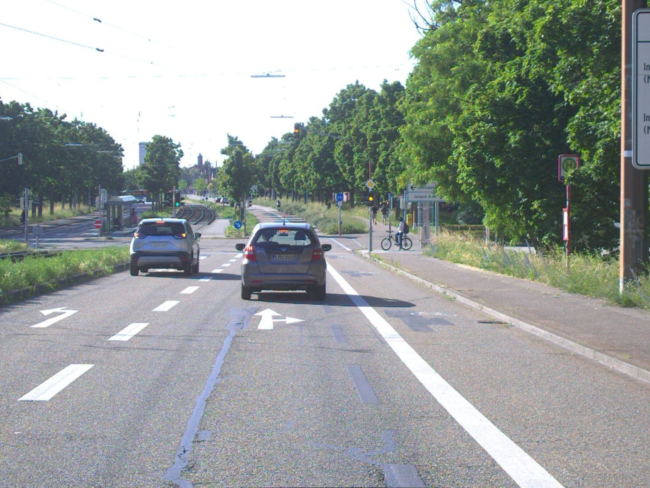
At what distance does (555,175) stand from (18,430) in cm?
2892

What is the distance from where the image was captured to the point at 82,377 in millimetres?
13124

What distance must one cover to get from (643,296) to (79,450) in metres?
17.1

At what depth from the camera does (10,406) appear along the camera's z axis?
11.0m

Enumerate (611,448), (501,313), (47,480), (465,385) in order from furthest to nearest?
(501,313) > (465,385) > (611,448) > (47,480)

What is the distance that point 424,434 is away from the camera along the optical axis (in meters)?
9.96

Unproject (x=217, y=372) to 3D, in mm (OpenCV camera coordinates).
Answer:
(-1065, 1262, 13763)

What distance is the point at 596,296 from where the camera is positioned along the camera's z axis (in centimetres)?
2764

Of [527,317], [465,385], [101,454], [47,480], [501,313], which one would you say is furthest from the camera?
[501,313]

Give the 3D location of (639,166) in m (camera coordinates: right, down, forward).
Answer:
(5.87, -1.44, 25.92)

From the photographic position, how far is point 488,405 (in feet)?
37.8

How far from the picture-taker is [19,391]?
39.3ft

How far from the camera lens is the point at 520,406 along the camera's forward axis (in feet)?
37.7

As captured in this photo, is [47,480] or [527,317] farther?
[527,317]

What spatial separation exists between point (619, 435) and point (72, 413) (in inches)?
163

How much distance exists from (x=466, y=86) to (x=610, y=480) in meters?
35.4

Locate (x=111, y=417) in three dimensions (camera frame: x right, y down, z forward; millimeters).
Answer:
(-1613, 1301, 10533)

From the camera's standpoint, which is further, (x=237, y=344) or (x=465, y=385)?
(x=237, y=344)

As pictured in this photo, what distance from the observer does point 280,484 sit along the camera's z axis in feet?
26.1

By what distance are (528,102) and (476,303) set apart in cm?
1282

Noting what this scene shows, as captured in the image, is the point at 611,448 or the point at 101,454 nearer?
the point at 101,454

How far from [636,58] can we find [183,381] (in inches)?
607

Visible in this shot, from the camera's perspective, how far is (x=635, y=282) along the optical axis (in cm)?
2588
